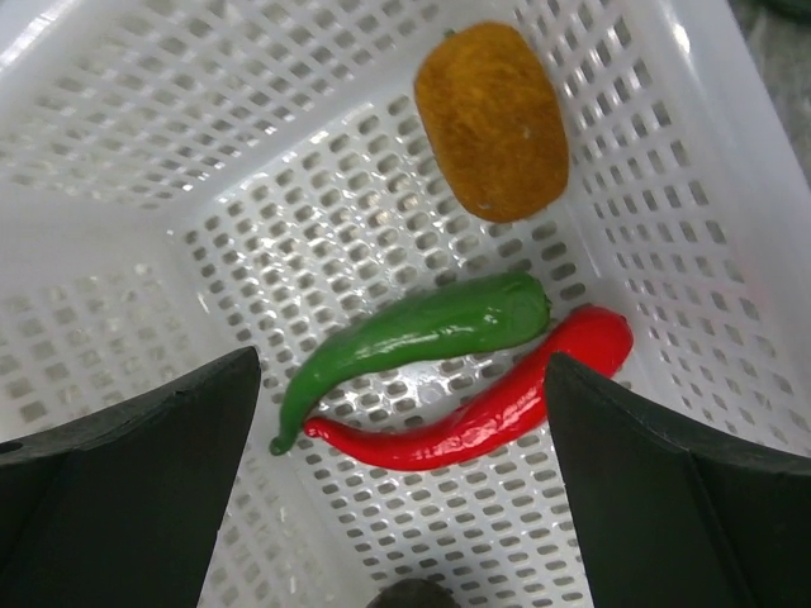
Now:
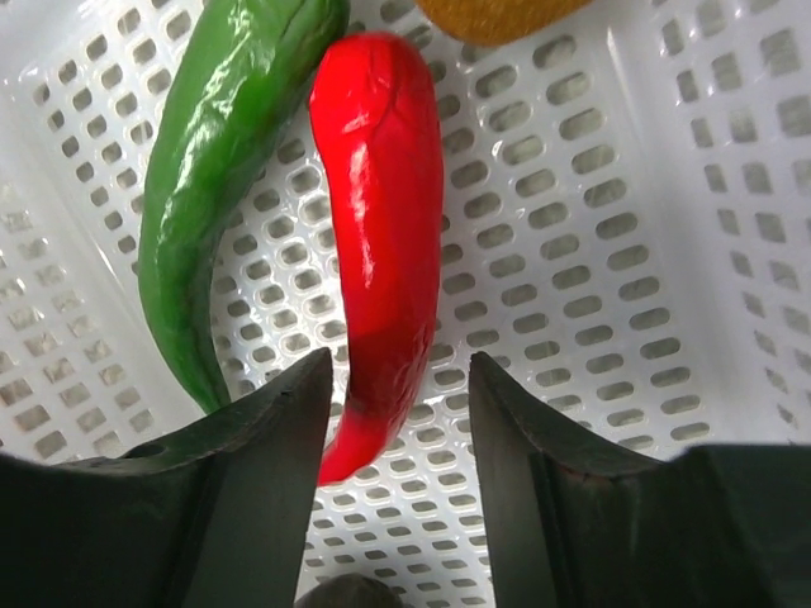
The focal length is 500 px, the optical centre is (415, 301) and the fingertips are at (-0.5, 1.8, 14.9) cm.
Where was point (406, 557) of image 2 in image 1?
[452, 562]
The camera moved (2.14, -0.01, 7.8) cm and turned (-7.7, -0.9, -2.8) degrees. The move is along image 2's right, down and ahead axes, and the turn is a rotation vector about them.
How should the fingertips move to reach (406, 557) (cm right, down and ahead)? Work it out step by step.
Same point in image 1: (452, 562)
Lens distortion: small
With the camera's turn undone = (452, 562) rotated by (7.7, 0.9, 2.8) degrees = (447, 483)
Disparity in y = 483 - 557 = -74 px
Pixels from centre = 483 - 301 = 182 px
Depth = (focal length * move down - pixels from centre * move ahead) / disparity = (500 * (-0.01) - 182 * 7.8) / (-74) = (-5 - 1419.6) / (-74) = -1424.6 / (-74) = 19.3 cm
Right of the camera: about -0.4 cm
Down from the camera: about 10.1 cm
Offset = (right, down, depth) - fingertips = (-0.4, 10.1, 19.3) - (-0.5, 1.8, 14.9) = (0.1, 8.3, 4.4) cm
Is that point where the fingertips would close? no
